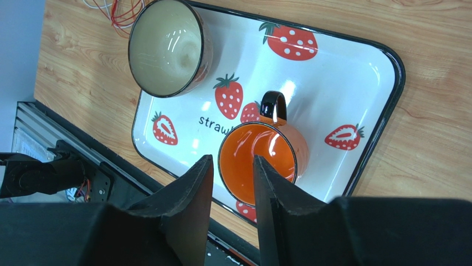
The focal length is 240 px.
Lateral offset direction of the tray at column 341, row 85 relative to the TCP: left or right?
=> From what I can see, right.
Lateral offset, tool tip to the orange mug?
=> Probably 4.4 centimeters to the right.
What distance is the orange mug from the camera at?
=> I'd say 31.8 centimeters.
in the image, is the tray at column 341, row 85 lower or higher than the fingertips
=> The tray at column 341, row 85 is higher in the image.
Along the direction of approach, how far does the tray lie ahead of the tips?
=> 13.8 centimeters in the pointing direction.
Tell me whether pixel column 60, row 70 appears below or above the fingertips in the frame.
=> In the frame, pixel column 60, row 70 is above the fingertips.
